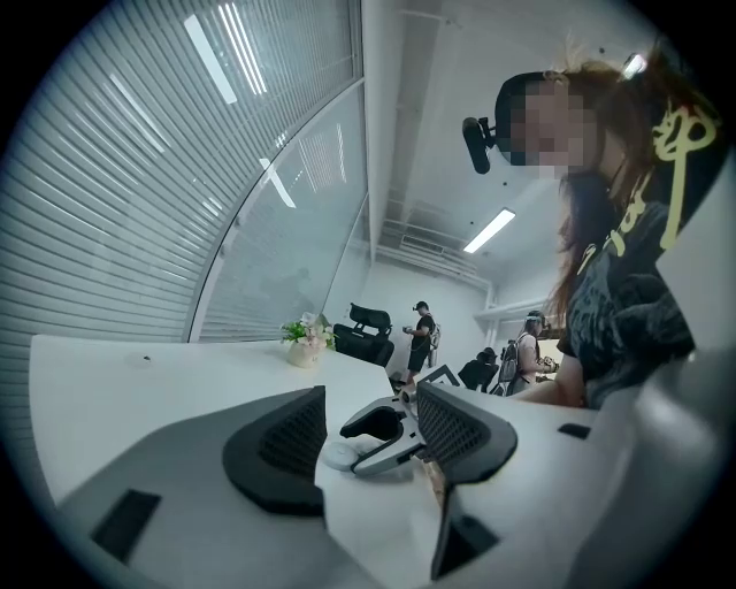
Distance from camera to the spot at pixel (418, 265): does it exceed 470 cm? No
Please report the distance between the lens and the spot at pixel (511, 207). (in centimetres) Close to 202.6 cm.
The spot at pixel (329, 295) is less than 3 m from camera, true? Yes
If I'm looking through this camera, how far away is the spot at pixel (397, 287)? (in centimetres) Maybe 362.4 cm.
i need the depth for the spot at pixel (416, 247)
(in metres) About 3.399 m.
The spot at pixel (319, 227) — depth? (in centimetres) 95.3 cm from the camera.
